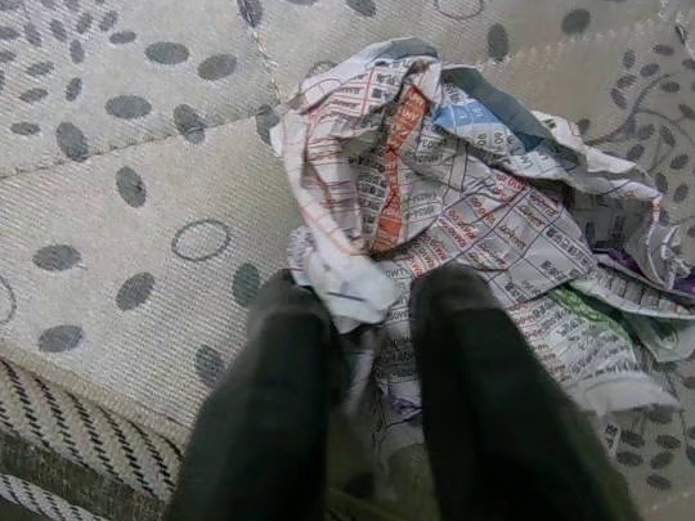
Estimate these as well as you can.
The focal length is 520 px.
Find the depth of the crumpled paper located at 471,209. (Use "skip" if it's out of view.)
10.3 centimeters
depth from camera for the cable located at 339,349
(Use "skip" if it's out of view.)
skip
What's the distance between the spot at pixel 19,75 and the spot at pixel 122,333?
6.2 centimeters
